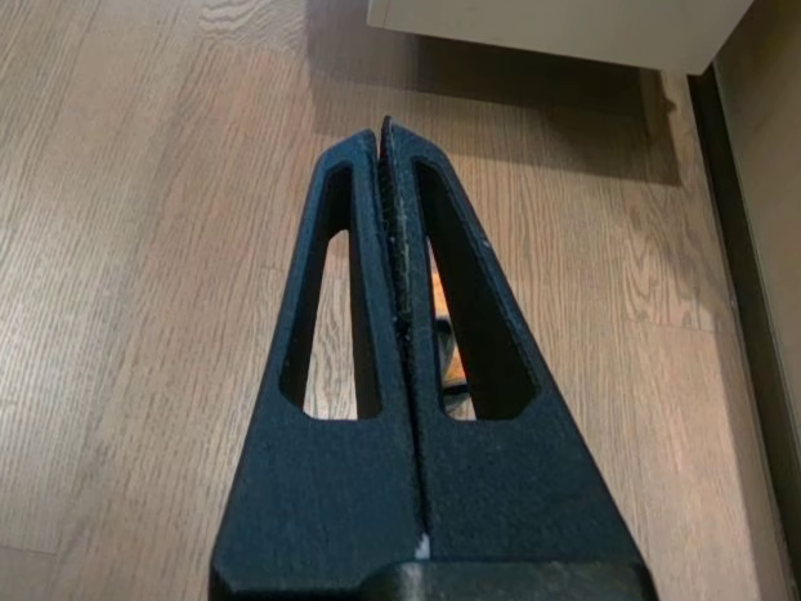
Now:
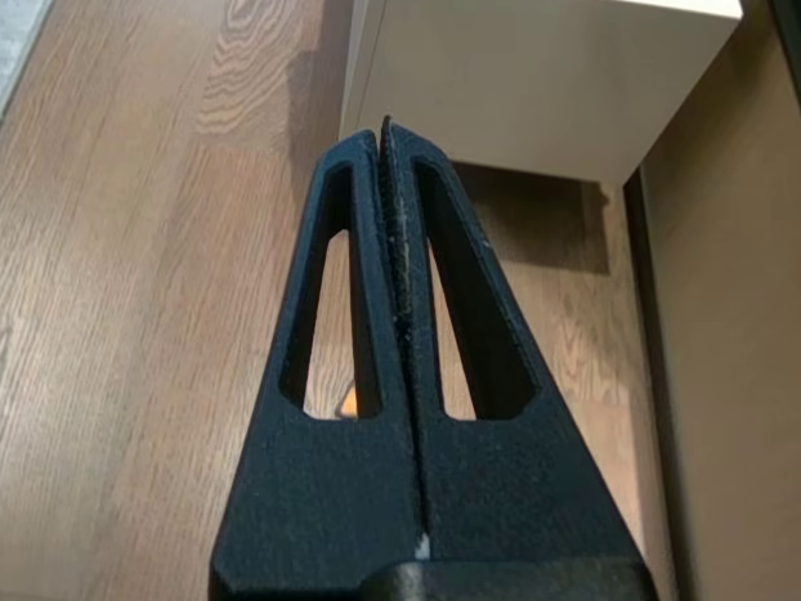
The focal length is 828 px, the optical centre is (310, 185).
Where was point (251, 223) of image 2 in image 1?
[265, 124]
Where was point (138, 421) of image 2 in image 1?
[131, 343]
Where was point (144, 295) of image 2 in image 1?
[140, 202]
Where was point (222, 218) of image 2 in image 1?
[230, 119]
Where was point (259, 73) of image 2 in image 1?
out of view
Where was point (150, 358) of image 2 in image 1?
[145, 271]
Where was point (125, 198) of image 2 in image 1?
[118, 97]
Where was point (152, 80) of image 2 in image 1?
out of view
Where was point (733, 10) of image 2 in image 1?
out of view
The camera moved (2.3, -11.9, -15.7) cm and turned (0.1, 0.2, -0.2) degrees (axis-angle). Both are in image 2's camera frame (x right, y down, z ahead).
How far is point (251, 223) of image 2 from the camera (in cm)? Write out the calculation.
Match in image 1: (265, 124)
Lens distortion: small
Without the rotation = (265, 124) rotated by (-0.1, -0.2, 0.2) degrees = (262, 125)
Shift in y = 125 - 223 = -98 px
Pixels from centre = 125 - 185 = -60 px
Depth = (focal length * move down - pixels from centre * move ahead) / shift = (828 * (-11.9) - (-60) * (-15.7)) / (-98) = (-9853.2 - 942) / (-98) = -10795.2 / (-98) = 110.2 cm
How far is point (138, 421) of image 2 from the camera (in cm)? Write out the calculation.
Match in image 1: (131, 343)
Lens distortion: small
Without the rotation = (131, 343) rotated by (-0.1, -0.2, 0.2) degrees = (127, 344)
Shift in y = 344 - 421 = -77 px
Pixels from centre = 344 - 185 = 159 px
Depth = (focal length * move down - pixels from centre * move ahead) / shift = (828 * (-11.9) - 159 * (-15.7)) / (-77) = (-9853.2 - (-2496.3)) / (-77) = -7356.9 / (-77) = 95.5 cm
